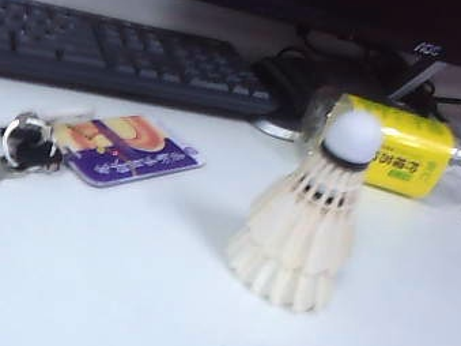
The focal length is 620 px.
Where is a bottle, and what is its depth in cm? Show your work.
Location: (420, 160)
Opposite edges: (414, 196), (437, 121)
Size in the image = sqrt((437 - 414)^2 + (196 - 121)^2) = 78 px
True size: about 6.1 cm
Distance = focal length * true size / size in the image = 620 * 6.1 / 78 = 48.5 cm
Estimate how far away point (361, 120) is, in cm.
30.4
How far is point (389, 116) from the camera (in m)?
0.482
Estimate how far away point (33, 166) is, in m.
0.377
